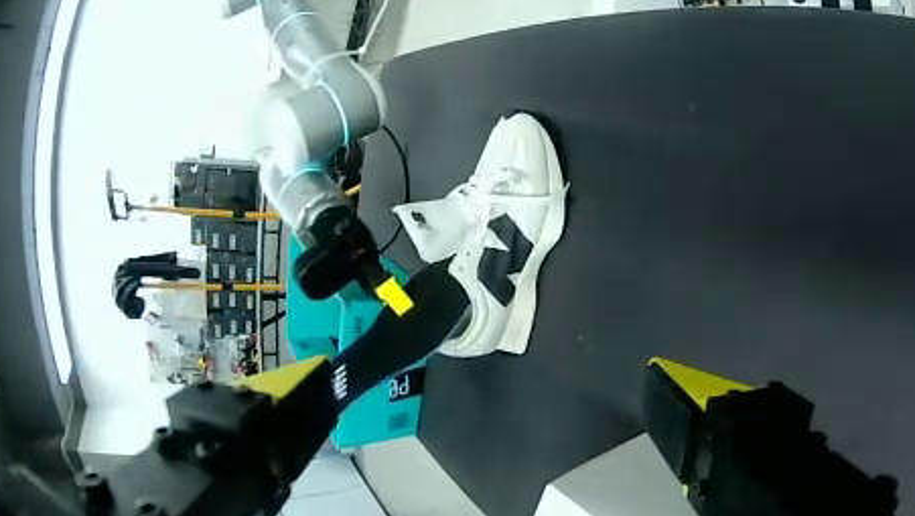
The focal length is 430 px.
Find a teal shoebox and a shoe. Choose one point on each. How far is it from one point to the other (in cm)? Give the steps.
Teal shoebox: at (319, 328), depth ≈ 96.7 cm
Shoe: at (500, 224), depth ≈ 44.6 cm
Difference across the image ≈ 51.0 cm
Depth difference = 96.7 - 44.6 = 52.1 cm
Straight-line distance = sqrt(difference across the image^2 + depth difference^2) = sqrt(51.0^2 + 52.1^2) = 72.9 cm
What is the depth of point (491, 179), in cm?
44.2
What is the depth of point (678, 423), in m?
0.08
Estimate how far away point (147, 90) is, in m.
2.29
